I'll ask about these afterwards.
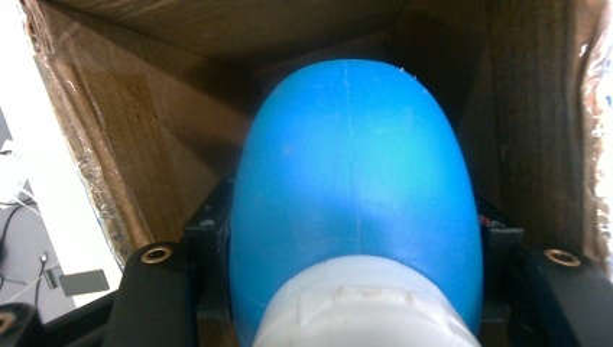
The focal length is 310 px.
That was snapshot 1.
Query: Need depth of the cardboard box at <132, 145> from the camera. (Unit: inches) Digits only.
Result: 3.2
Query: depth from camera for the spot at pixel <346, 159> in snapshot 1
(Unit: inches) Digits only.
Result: 2.7
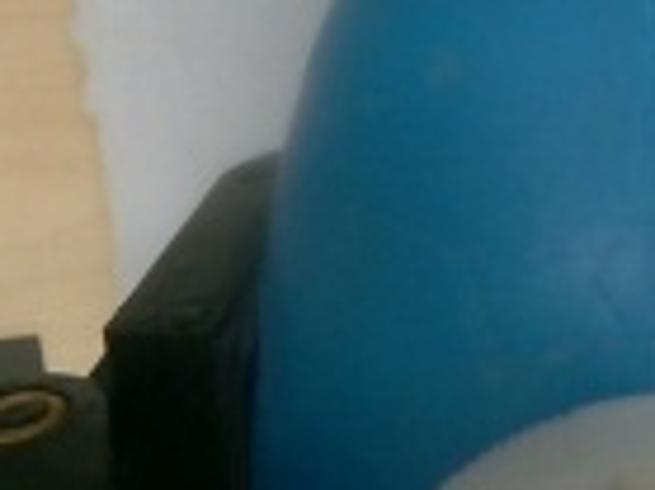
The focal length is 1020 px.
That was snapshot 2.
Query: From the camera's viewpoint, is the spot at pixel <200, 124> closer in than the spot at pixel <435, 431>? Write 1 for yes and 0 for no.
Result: 0
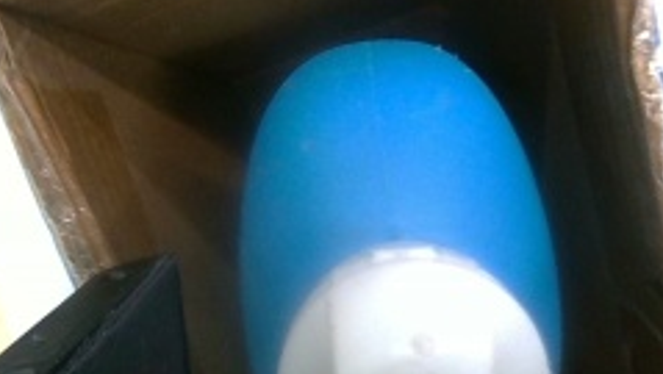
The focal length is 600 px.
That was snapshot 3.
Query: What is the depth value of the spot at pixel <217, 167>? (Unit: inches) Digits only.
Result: 7.6
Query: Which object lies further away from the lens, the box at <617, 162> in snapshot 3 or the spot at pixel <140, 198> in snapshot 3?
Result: spot at pixel <140, 198> in snapshot 3
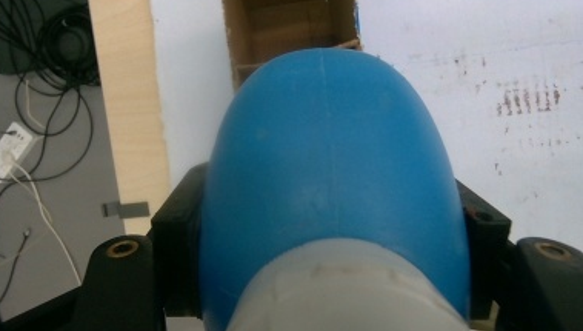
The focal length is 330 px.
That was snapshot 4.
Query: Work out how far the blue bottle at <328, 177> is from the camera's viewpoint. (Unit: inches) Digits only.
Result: 2.8
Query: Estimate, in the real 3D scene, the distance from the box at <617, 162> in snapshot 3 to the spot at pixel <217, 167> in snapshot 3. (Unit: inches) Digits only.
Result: 4.9
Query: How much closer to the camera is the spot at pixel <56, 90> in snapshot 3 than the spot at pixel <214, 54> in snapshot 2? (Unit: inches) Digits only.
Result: 10.2
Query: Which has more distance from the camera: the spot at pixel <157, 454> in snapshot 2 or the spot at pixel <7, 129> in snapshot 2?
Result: spot at pixel <7, 129> in snapshot 2
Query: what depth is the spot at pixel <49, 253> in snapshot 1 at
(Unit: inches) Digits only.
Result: 41.5
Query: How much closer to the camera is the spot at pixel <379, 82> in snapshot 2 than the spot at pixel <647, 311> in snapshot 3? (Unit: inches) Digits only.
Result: 1.1
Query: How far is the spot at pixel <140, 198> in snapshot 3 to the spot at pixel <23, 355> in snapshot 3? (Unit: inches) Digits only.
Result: 2.7
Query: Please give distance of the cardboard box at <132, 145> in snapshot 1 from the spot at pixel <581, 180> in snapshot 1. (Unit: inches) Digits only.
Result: 4.0
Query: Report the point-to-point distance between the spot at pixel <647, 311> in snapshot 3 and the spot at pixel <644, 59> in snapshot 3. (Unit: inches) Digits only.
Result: 1.8
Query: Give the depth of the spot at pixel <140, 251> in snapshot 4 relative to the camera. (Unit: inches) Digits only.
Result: 2.7
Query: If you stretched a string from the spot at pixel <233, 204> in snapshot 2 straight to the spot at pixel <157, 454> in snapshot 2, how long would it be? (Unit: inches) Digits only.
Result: 1.0
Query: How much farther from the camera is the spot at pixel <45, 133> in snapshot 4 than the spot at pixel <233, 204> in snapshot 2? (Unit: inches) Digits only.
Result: 40.5
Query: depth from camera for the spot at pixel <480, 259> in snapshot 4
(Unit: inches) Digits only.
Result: 3.1
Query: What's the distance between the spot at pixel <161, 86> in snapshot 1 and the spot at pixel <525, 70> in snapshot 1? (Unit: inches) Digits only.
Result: 3.9
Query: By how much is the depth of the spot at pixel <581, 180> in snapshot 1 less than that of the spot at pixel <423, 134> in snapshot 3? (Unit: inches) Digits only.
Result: 0.8
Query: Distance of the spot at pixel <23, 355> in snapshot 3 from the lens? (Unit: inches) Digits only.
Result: 2.7
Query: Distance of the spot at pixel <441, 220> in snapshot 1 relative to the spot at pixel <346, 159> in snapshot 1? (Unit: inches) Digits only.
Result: 1.0
